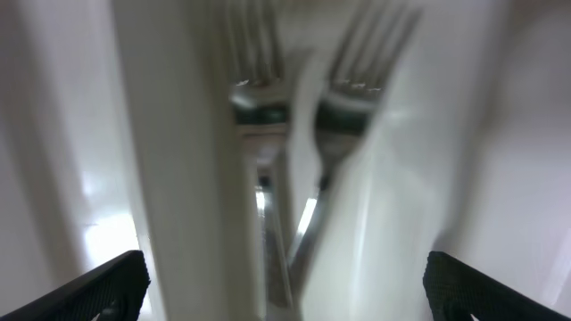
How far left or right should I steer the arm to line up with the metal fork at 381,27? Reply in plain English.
Close to 0.039 metres right.

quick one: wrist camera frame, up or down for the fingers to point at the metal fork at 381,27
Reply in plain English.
Direction: up.

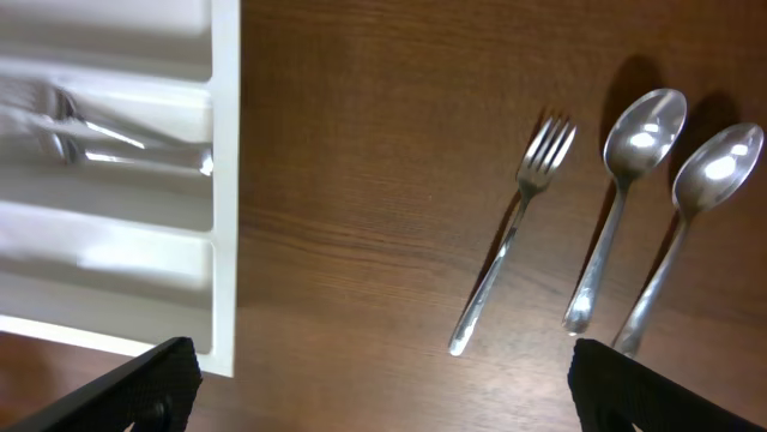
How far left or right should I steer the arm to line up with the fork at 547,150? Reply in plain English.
Close to 0.119 metres right.

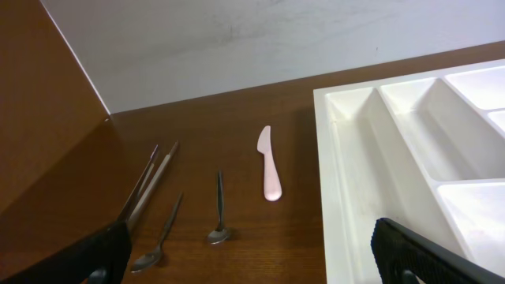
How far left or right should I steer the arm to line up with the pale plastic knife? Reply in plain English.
Close to 0.024 metres right.

